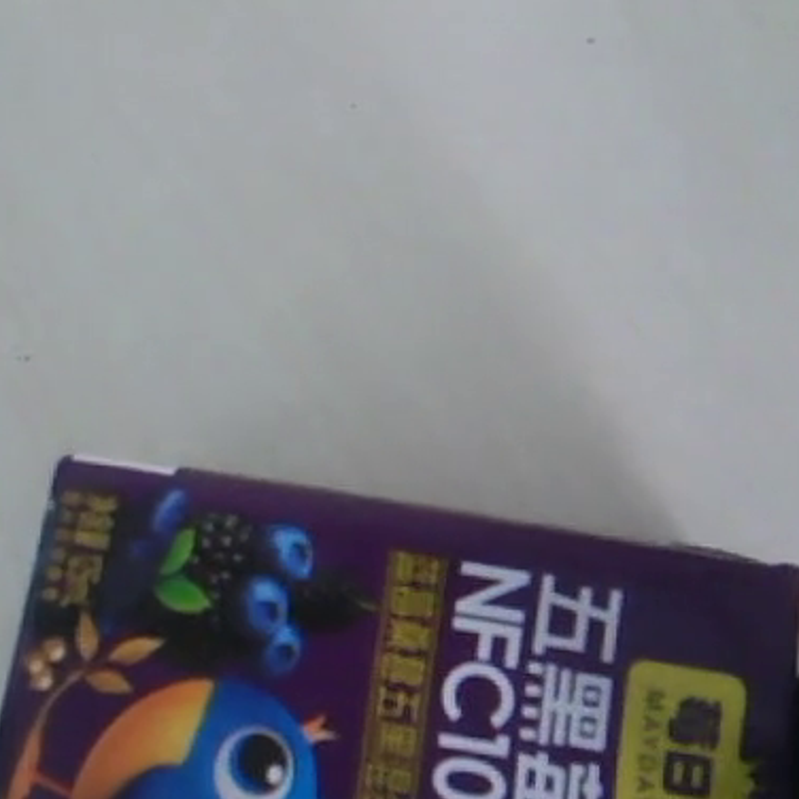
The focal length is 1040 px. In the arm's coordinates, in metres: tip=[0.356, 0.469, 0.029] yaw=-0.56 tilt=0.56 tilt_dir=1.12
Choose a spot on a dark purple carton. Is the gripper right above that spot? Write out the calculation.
Dark purple carton: pixel (389, 744)
Going straight down, the gripper lands at: (338, 743)
Gap right in the picture: about 0.006 m
Gap up in the picture: about 0.000 m
Picture right, in the arm's axes = (cos(yaw), sin(yaw)) = (cos(-0.56), sin(-0.56)) = (0.847, -0.531)
Picture up, in the arm's axes = (-sin(yaw), cos(yaw)) = (0.531, 0.847)
Move = gap right * picture right + gap up * picture up = 0.006 * (0.847, -0.531) + 0.000 * (0.531, 0.847) = (0.005, -0.003) m
Goal = tip + move = (0.356, 0.469) + (0.005, -0.003) = (0.361, 0.466) m
Length of the move = sqrt(0.005^2 + (-0.003)^2) = 0.006 m
Lined up (within 0.02 m)? 0.006 < 0.02, so yes
